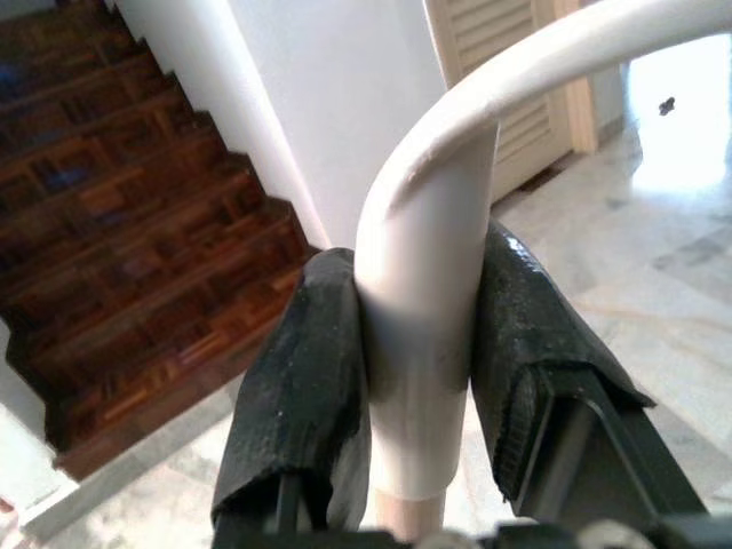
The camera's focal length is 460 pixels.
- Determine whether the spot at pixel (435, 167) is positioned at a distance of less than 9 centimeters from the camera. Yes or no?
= yes
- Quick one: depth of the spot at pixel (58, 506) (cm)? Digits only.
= 110.4
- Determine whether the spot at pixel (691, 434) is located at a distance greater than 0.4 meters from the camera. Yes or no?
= yes
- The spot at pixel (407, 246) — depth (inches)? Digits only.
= 2.6
